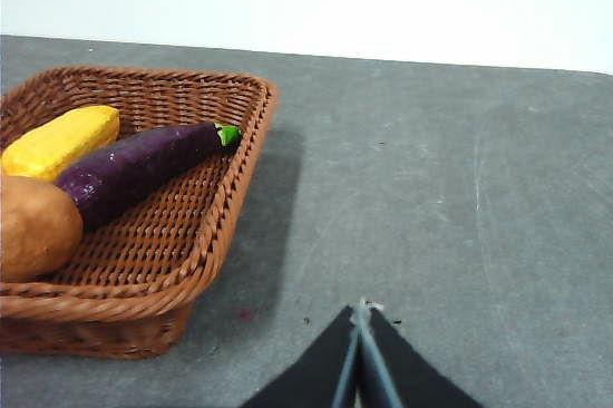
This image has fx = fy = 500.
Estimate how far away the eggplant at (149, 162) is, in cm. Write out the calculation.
Real size ≈ 3.6 cm
Edges: (134, 135), (162, 183)
Apparent size = √((162 − 134)² + (183 − 135)²) = 56 px
Depth = focal length × real size ÷ apparent size = 500 × 3.6 ÷ 56 = 32.1 cm
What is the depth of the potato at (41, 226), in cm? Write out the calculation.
Real size ≈ 4.8 cm
Edges: (41, 181), (41, 273)
Apparent size = 273 − 181 = 92 px
Depth = focal length × real size ÷ apparent size = 500 × 4.8 ÷ 92 = 26.1 cm
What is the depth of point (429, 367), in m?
0.10
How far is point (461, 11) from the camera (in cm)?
67.6
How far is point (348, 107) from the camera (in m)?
0.56
